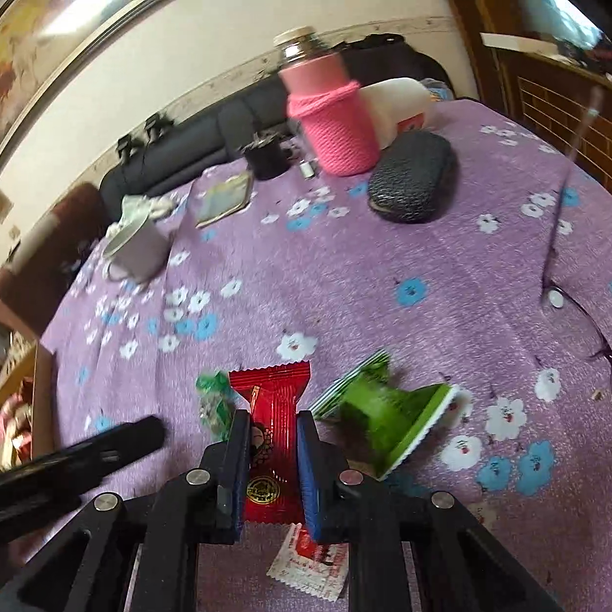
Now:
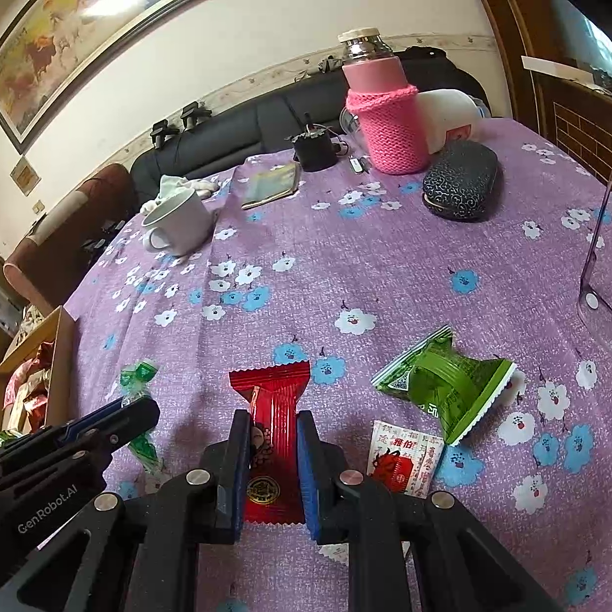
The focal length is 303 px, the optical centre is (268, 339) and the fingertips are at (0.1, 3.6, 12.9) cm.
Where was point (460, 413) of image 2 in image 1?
[391, 445]
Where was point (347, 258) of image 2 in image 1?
[291, 277]
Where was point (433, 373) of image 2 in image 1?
[359, 408]
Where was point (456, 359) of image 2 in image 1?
[383, 392]
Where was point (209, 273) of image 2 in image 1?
[164, 302]
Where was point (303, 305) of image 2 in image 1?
[248, 331]
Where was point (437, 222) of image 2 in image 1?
[384, 227]
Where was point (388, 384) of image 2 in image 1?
[322, 414]
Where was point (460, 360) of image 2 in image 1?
[388, 393]
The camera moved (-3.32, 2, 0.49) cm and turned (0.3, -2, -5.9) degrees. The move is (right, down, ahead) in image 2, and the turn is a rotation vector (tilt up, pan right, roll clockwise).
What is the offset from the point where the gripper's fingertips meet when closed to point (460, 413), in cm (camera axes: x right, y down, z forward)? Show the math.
In image 1: (391, 445)
Lens distortion: too large to triangulate
Depth: about 11.5 cm
Right of the camera: about 8.8 cm
Down from the camera: about 3.4 cm
Offset = (right, down, depth) - fingertips = (8.8, 3.4, 11.5) - (0.1, 3.6, 12.9) = (8.7, -0.2, -1.4) cm
Between the fingers? no
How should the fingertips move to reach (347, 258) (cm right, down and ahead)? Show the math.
In image 1: (291, 277)
Lens distortion: too large to triangulate
Depth: about 23.8 cm
Right of the camera: about 6.5 cm
Down from the camera: about -6.7 cm
Offset = (right, down, depth) - fingertips = (6.5, -6.7, 23.8) - (0.1, 3.6, 12.9) = (6.4, -10.3, 10.9) cm
Between the fingers? no
